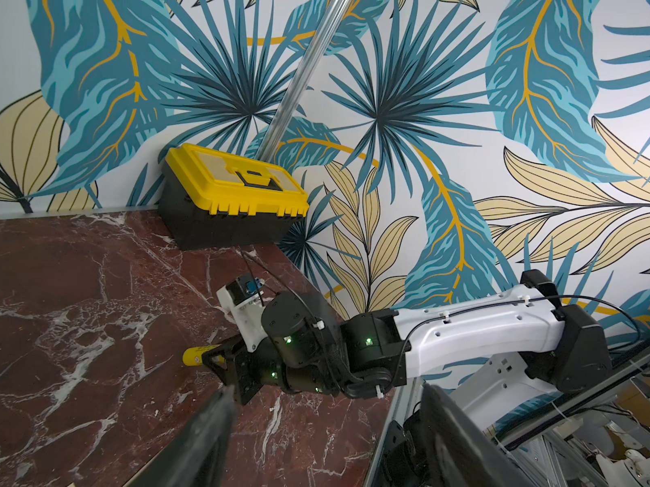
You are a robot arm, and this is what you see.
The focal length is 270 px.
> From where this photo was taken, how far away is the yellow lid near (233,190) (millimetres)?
592
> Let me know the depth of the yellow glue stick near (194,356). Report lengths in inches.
16.9
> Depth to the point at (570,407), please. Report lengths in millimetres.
625
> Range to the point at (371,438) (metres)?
0.562
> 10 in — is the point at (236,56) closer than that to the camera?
no
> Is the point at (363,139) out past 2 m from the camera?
no
